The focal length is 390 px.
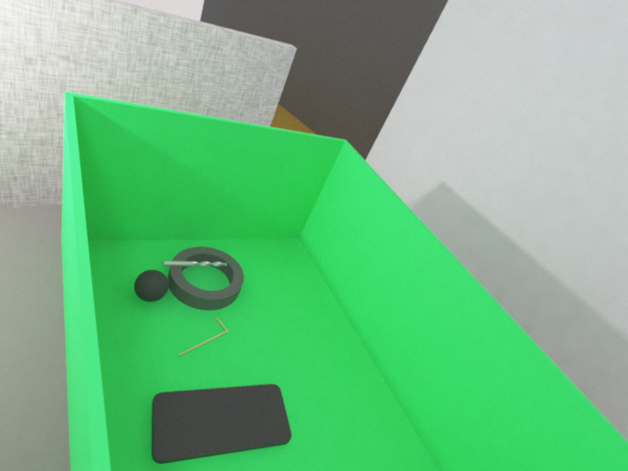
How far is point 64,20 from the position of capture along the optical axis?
1.838ft

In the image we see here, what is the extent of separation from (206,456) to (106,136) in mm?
385

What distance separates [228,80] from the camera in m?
0.779

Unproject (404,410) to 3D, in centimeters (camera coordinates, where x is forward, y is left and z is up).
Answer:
(54.2, -12.6, -24.4)

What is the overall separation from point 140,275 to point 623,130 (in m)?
0.790

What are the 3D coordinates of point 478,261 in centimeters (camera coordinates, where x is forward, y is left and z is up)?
(86.2, -36.4, -5.8)

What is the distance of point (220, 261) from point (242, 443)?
10.75 inches

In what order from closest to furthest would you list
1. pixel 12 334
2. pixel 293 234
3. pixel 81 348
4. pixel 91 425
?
pixel 91 425, pixel 81 348, pixel 12 334, pixel 293 234

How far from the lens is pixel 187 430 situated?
0.410m

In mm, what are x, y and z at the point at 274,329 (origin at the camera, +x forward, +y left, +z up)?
(569, 58, -137)

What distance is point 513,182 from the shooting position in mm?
787

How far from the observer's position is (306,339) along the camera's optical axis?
0.578 m

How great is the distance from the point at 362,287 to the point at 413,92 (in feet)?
1.784

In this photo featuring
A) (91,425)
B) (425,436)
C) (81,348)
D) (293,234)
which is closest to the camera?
(91,425)

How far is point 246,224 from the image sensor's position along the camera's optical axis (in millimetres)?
681

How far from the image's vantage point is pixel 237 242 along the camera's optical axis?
689 mm

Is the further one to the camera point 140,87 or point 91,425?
point 140,87

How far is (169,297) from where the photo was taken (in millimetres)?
541

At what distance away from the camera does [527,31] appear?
73.3cm

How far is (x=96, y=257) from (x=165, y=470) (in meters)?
0.305

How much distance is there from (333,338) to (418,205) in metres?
0.479

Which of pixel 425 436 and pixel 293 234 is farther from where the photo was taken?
pixel 293 234

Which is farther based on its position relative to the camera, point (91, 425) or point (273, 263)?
point (273, 263)
